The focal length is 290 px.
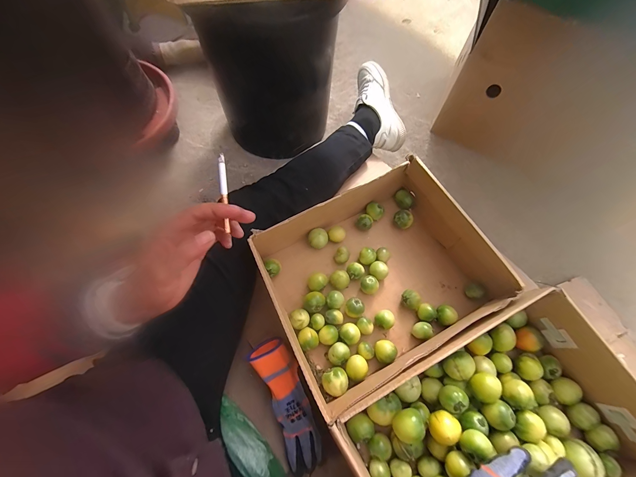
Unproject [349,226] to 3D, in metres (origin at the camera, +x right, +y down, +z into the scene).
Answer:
(0.063, -0.024, 0.567)

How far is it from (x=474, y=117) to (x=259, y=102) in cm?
50.8

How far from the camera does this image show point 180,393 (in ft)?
1.110

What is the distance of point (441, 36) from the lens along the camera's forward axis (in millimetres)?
980

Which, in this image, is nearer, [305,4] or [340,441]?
[340,441]

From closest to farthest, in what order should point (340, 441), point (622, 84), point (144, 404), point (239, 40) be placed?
point (144, 404) → point (340, 441) → point (239, 40) → point (622, 84)

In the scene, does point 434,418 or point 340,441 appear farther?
point 434,418

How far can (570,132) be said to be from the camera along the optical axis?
0.628m

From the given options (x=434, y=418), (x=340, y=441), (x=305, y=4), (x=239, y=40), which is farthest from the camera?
(x=239, y=40)

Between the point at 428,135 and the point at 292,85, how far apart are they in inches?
16.02

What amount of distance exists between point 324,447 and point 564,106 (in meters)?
0.811

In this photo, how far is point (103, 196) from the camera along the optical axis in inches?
26.11

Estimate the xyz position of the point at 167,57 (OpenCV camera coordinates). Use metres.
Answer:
(-0.417, -0.502, 0.799)

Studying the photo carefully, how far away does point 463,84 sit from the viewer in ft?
2.125

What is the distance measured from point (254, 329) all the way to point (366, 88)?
1.907 feet

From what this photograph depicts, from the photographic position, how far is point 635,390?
37.4cm

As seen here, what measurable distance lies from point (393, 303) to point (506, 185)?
18.00 inches

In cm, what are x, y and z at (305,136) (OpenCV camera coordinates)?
(-3.2, -26.1, 73.5)

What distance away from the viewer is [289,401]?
0.442 metres

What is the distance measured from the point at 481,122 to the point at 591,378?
55.7cm

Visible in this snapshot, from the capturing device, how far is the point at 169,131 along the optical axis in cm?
69.3

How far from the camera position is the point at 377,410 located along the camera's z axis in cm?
40.1

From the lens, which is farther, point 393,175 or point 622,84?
point 622,84
